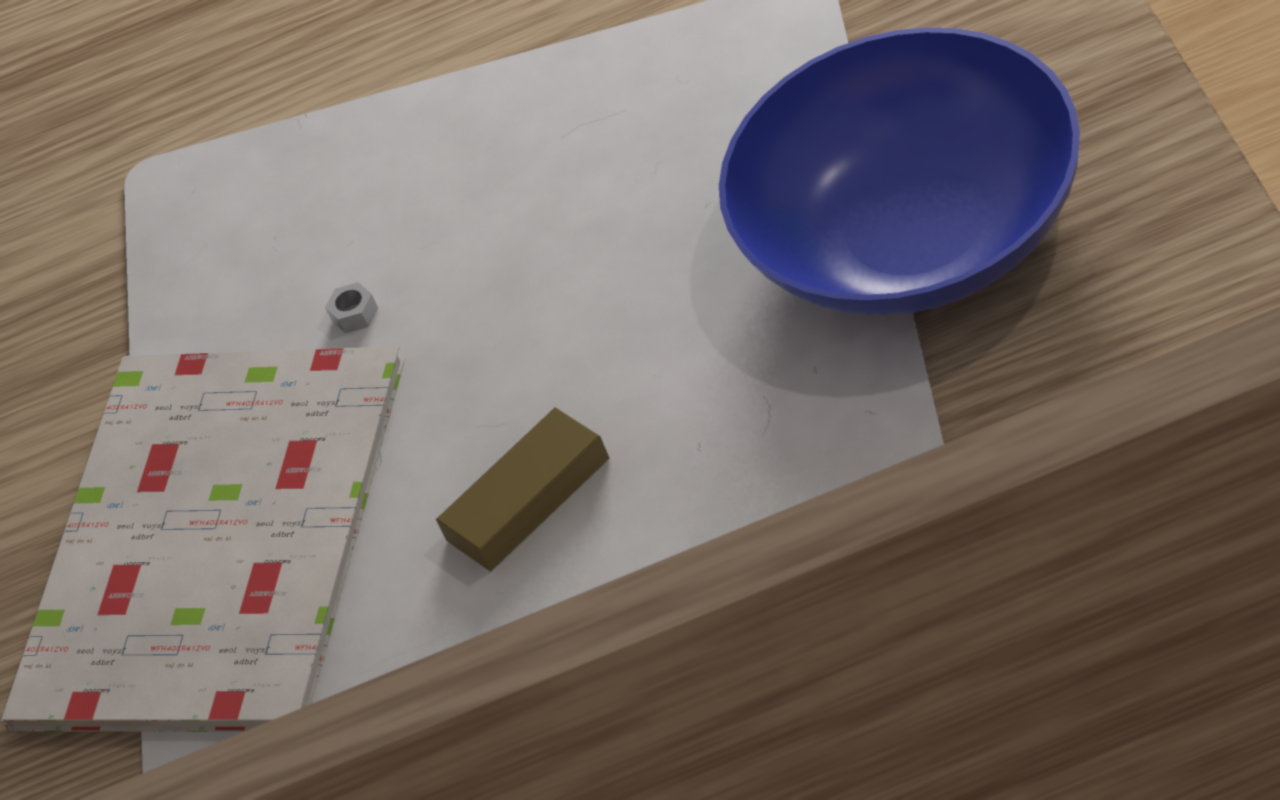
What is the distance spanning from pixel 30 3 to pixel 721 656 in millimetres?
1053

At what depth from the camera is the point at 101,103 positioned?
172.4 centimetres

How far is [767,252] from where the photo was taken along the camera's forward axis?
151.0 cm

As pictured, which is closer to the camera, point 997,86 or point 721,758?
point 721,758

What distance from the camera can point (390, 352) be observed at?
5.080 ft

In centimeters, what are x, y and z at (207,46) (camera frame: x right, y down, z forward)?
(-21.4, -17.5, 173.0)

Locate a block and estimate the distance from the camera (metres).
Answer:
(522, 488), 1.468 metres

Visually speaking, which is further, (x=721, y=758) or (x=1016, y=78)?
(x=1016, y=78)

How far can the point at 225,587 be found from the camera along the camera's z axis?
4.875 feet

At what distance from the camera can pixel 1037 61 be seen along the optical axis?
151.0 cm

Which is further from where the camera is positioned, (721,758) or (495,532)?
(495,532)

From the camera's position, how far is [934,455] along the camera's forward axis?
2.700 feet

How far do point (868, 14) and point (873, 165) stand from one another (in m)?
0.104

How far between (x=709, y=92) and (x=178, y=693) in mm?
381

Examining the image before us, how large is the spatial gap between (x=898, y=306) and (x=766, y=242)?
8.8 cm

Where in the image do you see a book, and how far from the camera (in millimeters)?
[207,542], 1505 millimeters

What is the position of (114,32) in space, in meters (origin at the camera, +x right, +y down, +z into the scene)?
(-0.264, -0.185, 1.755)

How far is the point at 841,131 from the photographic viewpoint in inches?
61.21

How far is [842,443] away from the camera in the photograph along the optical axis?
1460 millimetres
